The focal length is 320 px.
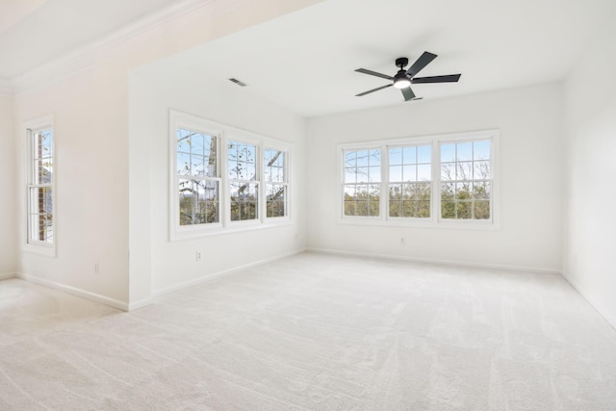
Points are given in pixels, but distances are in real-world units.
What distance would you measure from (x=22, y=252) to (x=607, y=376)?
21.7 ft

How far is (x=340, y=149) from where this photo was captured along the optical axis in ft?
21.1

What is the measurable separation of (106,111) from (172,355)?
270 cm

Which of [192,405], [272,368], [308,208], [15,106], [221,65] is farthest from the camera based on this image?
[308,208]

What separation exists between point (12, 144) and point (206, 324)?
4311 millimetres

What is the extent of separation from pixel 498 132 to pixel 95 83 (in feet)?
18.5

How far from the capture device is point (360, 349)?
245 centimetres

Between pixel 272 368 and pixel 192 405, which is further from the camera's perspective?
pixel 272 368

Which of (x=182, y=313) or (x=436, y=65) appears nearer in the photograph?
(x=182, y=313)

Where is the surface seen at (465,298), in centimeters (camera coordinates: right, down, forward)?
(180, 107, 364)

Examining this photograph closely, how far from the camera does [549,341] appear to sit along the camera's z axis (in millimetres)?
2568

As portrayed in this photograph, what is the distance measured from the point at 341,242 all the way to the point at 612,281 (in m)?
4.08

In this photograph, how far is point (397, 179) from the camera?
236 inches

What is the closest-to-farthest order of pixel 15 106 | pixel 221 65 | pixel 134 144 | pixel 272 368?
pixel 272 368
pixel 134 144
pixel 221 65
pixel 15 106

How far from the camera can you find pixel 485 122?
203 inches

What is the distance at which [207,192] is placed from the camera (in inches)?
177

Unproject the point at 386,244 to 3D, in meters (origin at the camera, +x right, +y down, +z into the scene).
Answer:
(1.47, 0.72, 5.97)

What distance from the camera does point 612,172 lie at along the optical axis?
9.73 ft

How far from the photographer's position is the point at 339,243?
6457 millimetres

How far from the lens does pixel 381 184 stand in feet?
20.0

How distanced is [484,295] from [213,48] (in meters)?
4.08

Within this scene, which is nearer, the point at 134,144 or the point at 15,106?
the point at 134,144

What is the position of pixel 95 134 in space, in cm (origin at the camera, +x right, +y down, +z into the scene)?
(-240, -80, 360)
